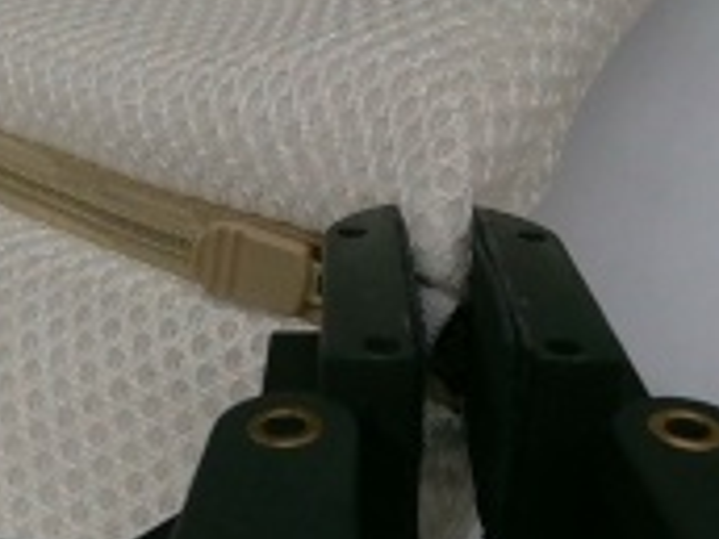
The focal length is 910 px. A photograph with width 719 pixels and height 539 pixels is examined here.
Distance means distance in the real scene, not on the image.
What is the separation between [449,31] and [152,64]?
0.051 m

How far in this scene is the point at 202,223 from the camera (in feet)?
0.457

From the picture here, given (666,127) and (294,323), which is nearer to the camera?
(294,323)

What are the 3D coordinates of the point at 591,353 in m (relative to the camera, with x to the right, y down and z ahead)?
(0.020, 0.007, 0.078)

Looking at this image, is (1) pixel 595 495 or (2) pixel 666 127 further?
(2) pixel 666 127

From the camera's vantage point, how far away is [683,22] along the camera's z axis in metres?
0.184

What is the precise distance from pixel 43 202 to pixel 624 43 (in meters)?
0.116

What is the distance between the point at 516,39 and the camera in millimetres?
137

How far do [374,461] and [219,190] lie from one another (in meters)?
0.072

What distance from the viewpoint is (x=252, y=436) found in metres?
0.072

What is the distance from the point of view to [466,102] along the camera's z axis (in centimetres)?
12.5

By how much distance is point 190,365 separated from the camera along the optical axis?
0.123 meters

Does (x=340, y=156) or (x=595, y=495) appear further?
(x=340, y=156)

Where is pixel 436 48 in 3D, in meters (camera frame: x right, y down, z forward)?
(0.012, -0.033, 0.136)

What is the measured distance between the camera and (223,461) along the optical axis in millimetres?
69

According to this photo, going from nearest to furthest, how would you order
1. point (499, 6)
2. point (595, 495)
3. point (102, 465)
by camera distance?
point (595, 495) < point (102, 465) < point (499, 6)

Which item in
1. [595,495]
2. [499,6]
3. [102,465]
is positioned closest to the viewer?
[595,495]

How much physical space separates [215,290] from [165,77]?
42 millimetres

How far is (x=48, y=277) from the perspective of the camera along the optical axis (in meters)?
0.144

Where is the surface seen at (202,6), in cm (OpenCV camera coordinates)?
(-3.0, -5.0, 17.2)

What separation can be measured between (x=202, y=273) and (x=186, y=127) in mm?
26

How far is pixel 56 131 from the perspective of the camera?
16.0 cm
